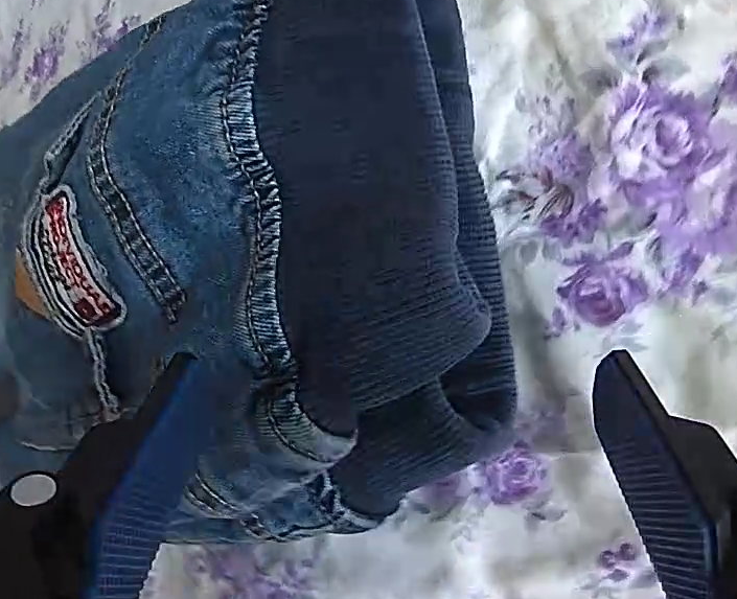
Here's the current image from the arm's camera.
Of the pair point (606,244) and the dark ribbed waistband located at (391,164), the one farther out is point (606,244).
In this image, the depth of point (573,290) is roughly fifteen centimetres.
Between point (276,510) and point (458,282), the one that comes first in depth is point (458,282).
